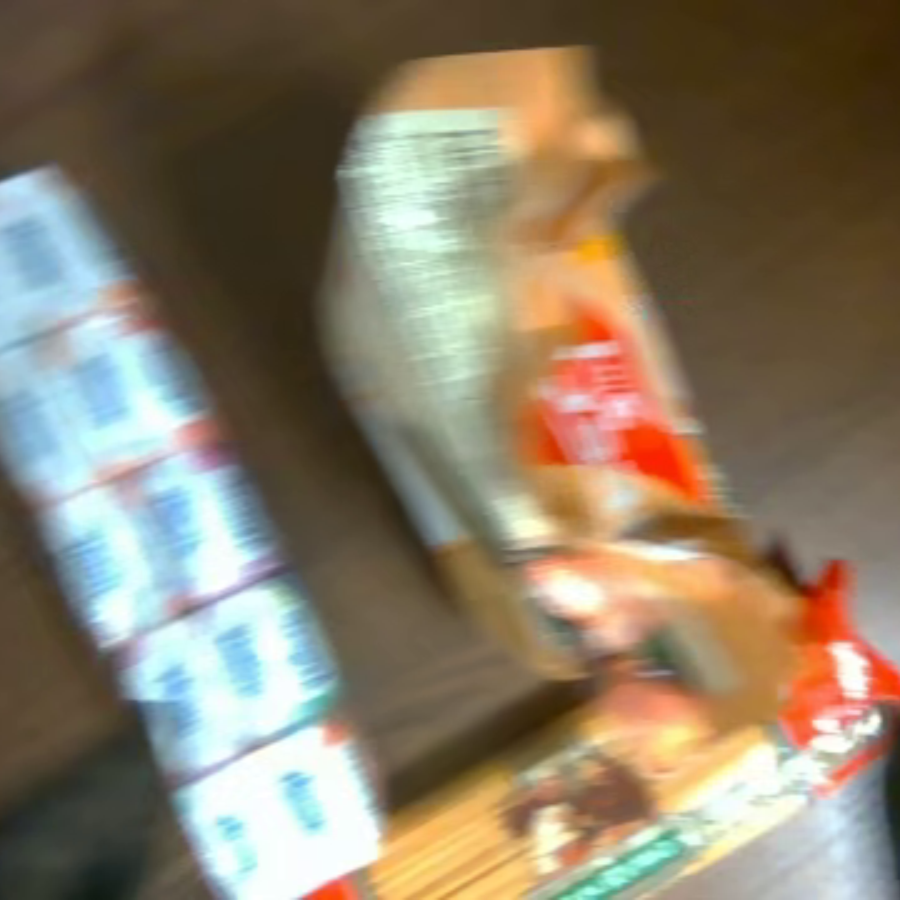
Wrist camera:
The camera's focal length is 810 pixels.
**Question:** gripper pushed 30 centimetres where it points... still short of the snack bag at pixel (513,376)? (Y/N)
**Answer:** N

